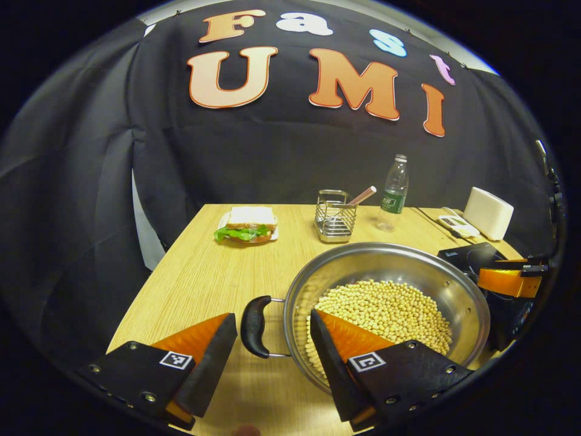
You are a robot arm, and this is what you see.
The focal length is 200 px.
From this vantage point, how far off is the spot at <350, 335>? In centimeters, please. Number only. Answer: 10.4
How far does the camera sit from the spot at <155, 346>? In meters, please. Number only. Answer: 0.069
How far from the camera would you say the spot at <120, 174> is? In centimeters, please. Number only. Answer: 44.4
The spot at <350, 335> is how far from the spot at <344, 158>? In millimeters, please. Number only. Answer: 691
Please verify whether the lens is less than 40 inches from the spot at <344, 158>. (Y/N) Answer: Y
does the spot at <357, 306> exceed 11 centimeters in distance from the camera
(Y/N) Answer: Y
